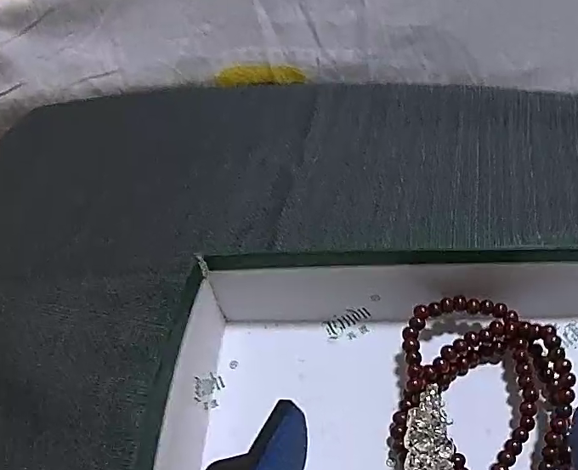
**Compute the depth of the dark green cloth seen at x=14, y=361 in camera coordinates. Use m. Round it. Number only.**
0.20

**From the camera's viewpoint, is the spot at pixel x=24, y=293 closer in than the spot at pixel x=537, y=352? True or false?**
False.

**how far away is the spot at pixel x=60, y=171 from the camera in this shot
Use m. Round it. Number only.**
0.33

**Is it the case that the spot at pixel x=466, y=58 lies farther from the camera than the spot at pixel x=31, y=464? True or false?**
True.

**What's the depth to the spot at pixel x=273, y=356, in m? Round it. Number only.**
0.18

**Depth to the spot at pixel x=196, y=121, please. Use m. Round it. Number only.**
0.35

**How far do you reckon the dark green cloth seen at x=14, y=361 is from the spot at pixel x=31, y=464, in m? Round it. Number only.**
0.05

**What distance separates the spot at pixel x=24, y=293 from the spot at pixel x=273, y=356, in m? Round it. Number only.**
0.14

